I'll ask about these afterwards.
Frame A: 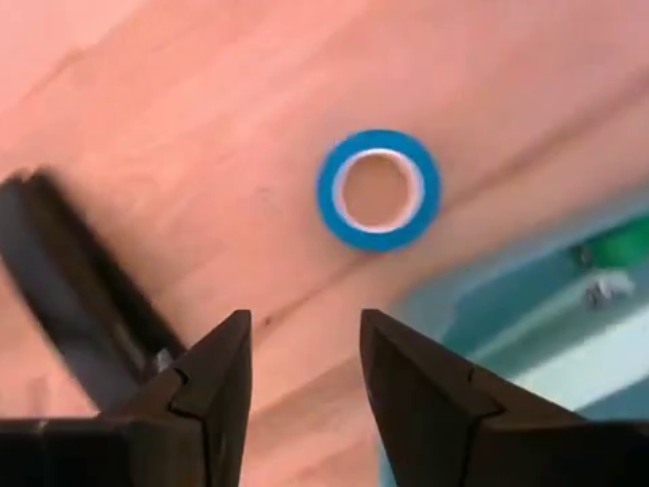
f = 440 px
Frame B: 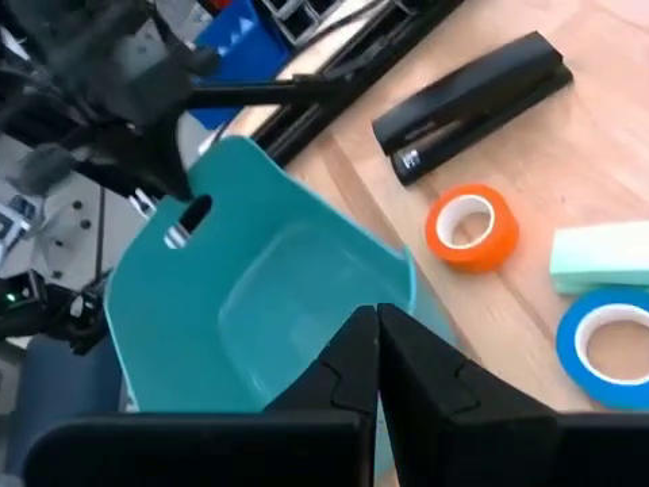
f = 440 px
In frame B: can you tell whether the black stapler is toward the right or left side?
Right.

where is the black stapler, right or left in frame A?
Left.

